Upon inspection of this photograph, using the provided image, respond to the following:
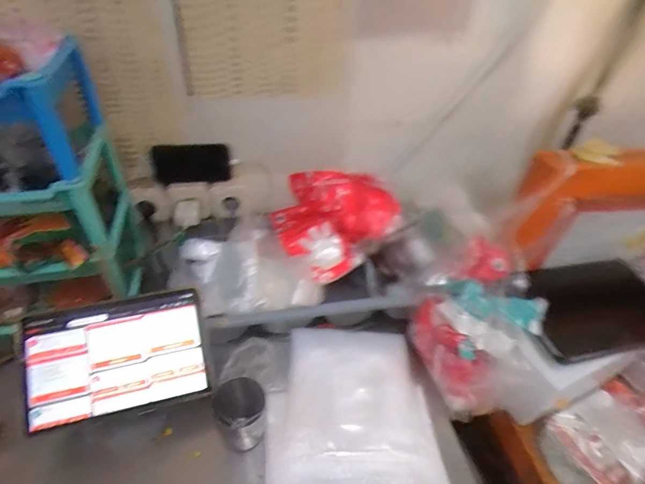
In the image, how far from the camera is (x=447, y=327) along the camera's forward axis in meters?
0.607

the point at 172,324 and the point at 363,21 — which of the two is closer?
the point at 172,324

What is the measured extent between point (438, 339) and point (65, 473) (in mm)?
592

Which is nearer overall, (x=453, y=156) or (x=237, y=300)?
(x=237, y=300)

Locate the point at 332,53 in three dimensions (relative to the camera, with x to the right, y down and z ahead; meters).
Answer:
(0.020, -0.366, 0.777)

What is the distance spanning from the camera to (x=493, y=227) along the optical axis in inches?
24.63

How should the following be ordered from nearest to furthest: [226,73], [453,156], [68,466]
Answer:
[68,466] < [226,73] < [453,156]

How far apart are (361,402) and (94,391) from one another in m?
0.405

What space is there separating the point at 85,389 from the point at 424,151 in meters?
0.777

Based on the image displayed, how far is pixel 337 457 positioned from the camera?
1.951 ft

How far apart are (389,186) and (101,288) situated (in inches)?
25.35

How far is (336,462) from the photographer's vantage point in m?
0.593

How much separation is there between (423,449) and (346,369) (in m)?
0.168

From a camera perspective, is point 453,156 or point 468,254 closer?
point 468,254

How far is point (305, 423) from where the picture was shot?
62.2 centimetres

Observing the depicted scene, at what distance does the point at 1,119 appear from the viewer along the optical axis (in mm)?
535

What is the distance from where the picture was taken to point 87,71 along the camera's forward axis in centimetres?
64.7

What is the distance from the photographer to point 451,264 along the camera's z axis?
0.641m

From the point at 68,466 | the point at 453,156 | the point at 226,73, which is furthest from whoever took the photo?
the point at 453,156

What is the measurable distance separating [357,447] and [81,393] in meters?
0.415

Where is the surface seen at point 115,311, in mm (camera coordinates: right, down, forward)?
(-321, 108, 618)

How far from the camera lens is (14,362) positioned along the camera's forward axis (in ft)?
2.331

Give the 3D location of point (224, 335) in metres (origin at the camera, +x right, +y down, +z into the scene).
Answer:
(-0.171, 0.163, 0.695)
